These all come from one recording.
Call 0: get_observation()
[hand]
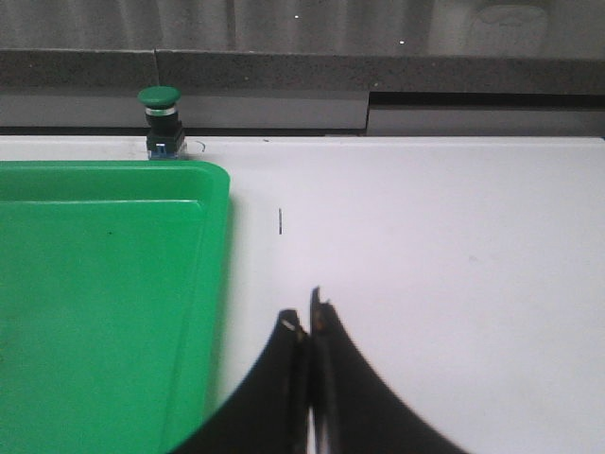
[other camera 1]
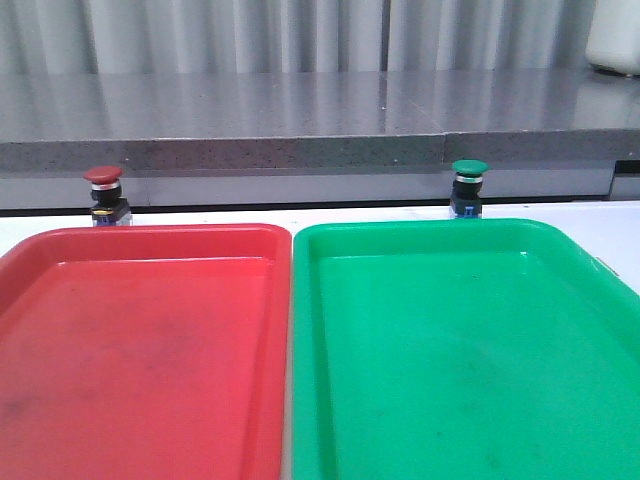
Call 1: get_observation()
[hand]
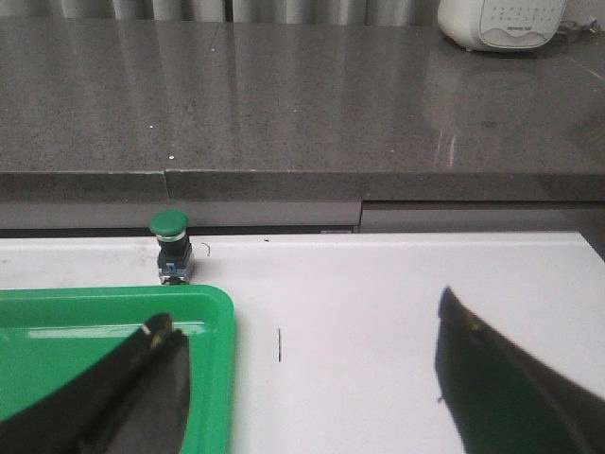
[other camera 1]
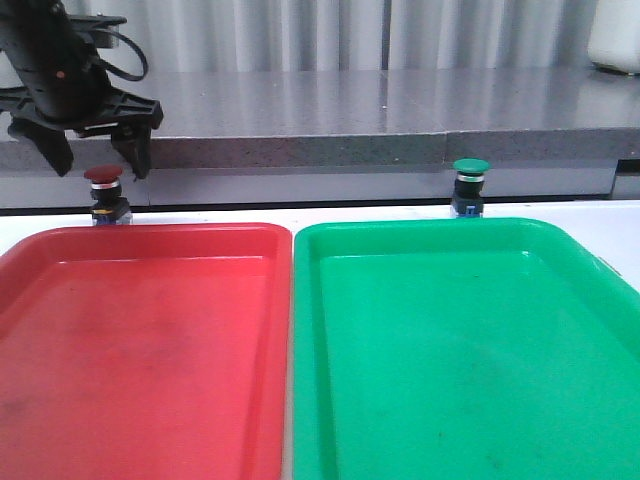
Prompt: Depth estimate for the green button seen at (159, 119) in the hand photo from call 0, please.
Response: The green button seen at (159, 119) in the hand photo from call 0 has a depth from the camera of 17.0 inches.

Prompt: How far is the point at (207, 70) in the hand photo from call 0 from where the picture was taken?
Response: The camera is separated from the point at (207, 70) in the hand photo from call 0 by 19.1 inches.

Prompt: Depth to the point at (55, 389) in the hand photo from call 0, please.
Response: Looking through the camera, the point at (55, 389) in the hand photo from call 0 is about 10.0 inches away.

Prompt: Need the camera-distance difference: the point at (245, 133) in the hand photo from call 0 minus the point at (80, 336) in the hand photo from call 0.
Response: Measured from the camera, the point at (245, 133) in the hand photo from call 0 sits behind the point at (80, 336) in the hand photo from call 0 by 10.0 inches.

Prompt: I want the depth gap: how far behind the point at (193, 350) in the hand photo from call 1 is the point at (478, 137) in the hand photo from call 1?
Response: The depth of the point at (478, 137) in the hand photo from call 1 exceeds that of the point at (193, 350) in the hand photo from call 1 by 6.8 inches.

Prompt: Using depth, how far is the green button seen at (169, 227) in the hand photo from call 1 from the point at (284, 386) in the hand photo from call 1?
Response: The straight-line distance between the green button seen at (169, 227) in the hand photo from call 1 and the point at (284, 386) in the hand photo from call 1 is 7.4 inches.

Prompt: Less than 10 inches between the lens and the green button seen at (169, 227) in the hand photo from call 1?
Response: Nope.

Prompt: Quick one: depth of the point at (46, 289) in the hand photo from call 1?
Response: The point at (46, 289) in the hand photo from call 1 is at a depth of 17.7 inches.

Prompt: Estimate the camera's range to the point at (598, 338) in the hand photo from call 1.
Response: The estimated depth of the point at (598, 338) in the hand photo from call 1 from the camera is 18.1 inches.

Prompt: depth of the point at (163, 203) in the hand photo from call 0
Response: The scene depth at the point at (163, 203) in the hand photo from call 0 is 16.1 inches.

